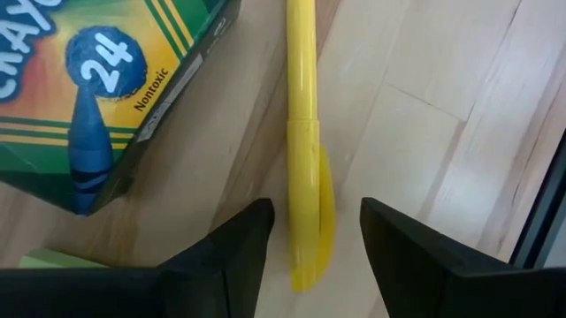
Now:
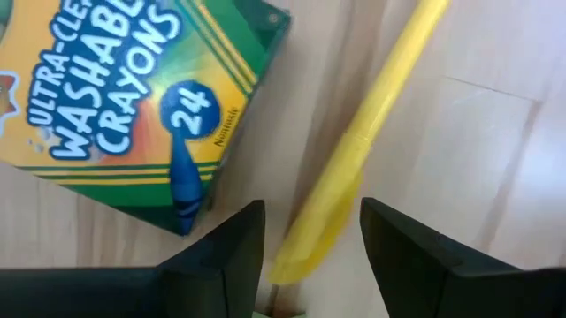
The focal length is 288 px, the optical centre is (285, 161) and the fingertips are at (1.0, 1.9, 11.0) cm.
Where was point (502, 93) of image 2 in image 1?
[436, 108]
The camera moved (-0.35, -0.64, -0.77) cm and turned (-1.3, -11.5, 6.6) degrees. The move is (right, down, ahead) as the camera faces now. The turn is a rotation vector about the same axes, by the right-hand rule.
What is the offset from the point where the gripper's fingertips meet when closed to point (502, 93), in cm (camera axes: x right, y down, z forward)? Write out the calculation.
In image 1: (436, 108)
Lens distortion: small
Without the rotation = (436, 108) rotated by (1.3, 11.5, -6.6) degrees = (512, 70)
Parallax in y = 70 - 93 = -23 px
Pixels from centre = 70 - 161 = -91 px
Depth = (focal length * move down - pixels from centre * move ahead) / parallax = (288 * (-0.64) - (-91) * (-0.77)) / (-23) = (-184.32 - 70.07) / (-23) = -254.39 / (-23) = 11.1 cm
Right of the camera: about 8.5 cm
Down from the camera: about -2.7 cm
From the fingertips = (right, down, depth) - fingertips = (8.5, -2.7, 11.1) - (1.0, 1.9, 11.0) = (7.5, -4.6, 0.1) cm
Between the fingers? no
